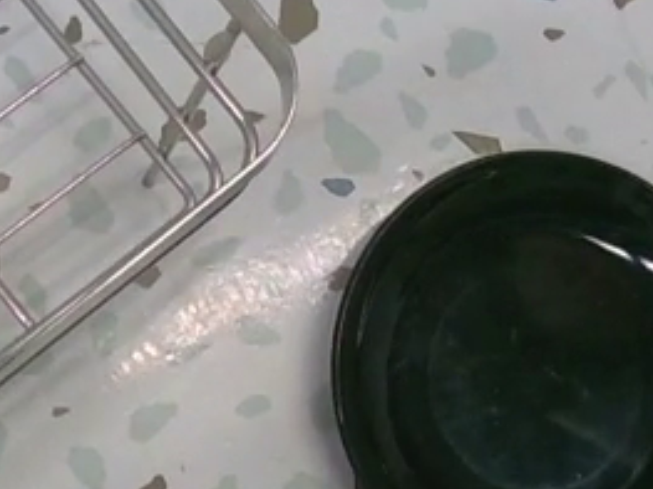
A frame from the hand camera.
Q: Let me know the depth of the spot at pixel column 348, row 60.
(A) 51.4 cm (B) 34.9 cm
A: B
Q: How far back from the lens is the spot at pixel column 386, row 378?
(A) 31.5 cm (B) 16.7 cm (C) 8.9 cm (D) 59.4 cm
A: A
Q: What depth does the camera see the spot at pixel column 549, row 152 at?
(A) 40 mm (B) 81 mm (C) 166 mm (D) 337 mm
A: D
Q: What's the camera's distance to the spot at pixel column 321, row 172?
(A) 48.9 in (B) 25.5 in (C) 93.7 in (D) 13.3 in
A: D
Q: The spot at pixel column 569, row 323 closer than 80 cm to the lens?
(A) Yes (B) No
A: A
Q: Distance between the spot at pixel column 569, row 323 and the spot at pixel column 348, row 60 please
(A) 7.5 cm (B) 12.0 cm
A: B
